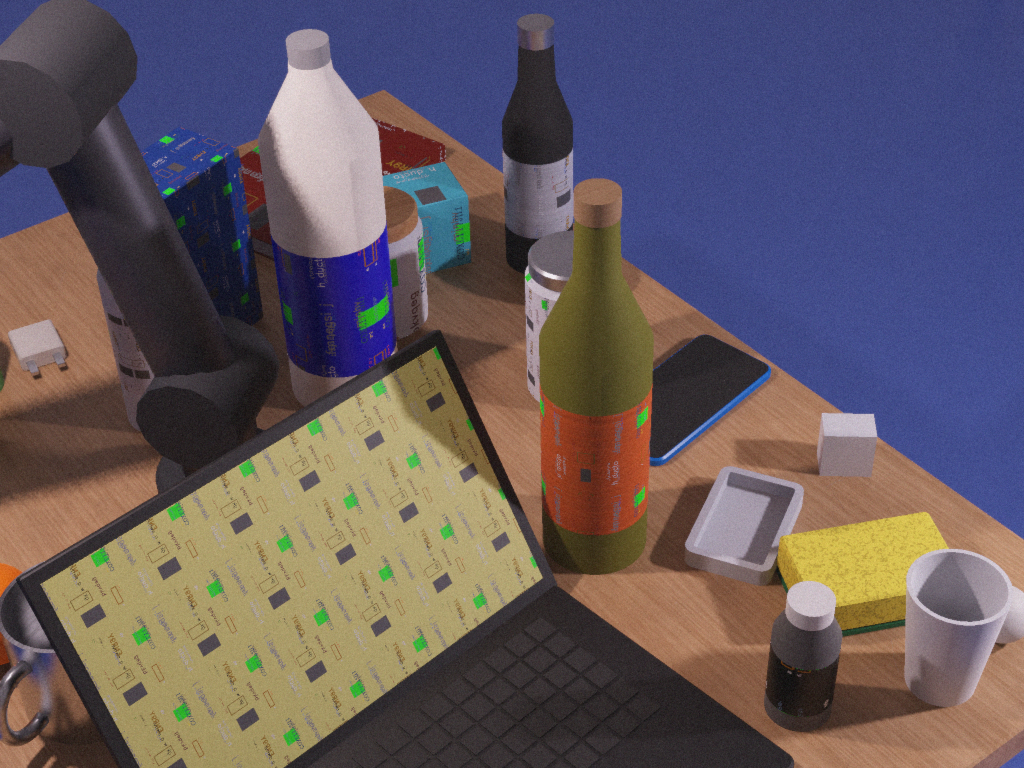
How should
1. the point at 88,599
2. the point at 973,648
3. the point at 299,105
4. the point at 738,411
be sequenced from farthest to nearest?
the point at 738,411, the point at 299,105, the point at 973,648, the point at 88,599

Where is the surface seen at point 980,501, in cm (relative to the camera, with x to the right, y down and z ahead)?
(71.0, 17.8, 255.0)

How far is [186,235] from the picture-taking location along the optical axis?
1.319 m

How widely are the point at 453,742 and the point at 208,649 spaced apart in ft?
0.556

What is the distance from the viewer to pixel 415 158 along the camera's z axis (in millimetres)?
1601

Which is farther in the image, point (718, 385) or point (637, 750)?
point (718, 385)

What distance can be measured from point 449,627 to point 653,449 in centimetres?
24.9

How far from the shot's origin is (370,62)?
363.3 centimetres

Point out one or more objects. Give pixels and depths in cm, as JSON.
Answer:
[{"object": "block", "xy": [846, 444], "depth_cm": 125.4}, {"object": "sponge", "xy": [861, 566], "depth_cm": 115.5}]

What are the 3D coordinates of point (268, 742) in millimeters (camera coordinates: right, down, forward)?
(-152, 224, 1049)

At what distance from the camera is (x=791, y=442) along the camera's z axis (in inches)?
51.39

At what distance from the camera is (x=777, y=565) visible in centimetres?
119.4

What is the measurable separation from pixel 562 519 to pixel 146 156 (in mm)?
451

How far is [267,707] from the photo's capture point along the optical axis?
104.9 centimetres

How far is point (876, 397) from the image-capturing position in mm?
2741

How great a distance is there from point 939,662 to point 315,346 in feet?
1.719

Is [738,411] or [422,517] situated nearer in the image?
[422,517]

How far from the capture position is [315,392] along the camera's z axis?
1332mm
